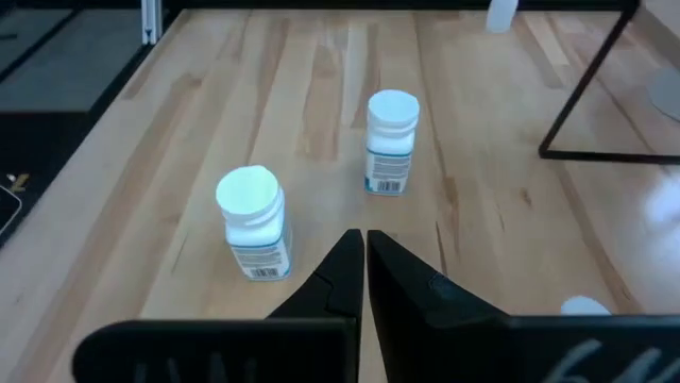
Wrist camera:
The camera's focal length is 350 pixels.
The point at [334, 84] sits 0.425 m from the camera.
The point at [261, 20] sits 0.538 m from the camera.
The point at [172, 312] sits 0.252 m from the camera.
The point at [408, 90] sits 0.413 m from the camera.
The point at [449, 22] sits 0.518 m from the camera.
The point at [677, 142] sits 0.348 m from the camera.
